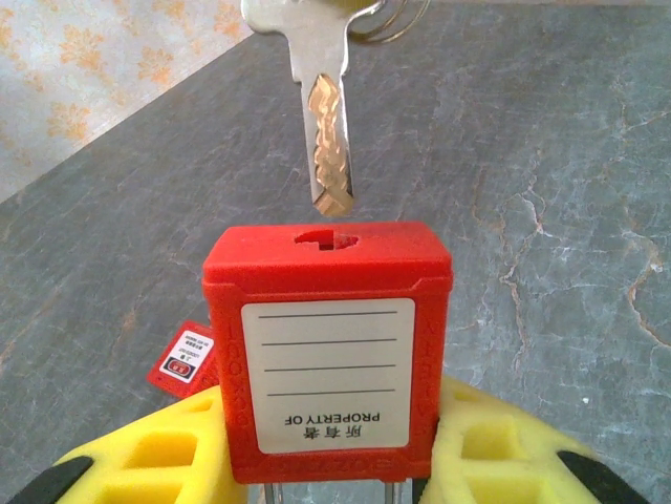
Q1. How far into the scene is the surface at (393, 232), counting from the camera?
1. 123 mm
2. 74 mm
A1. 2.

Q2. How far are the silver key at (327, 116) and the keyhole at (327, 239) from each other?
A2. 21 mm

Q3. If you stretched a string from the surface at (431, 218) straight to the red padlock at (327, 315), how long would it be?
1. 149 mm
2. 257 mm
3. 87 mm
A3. 2.

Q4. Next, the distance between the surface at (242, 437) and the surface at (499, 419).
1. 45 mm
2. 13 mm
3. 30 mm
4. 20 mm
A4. 1.

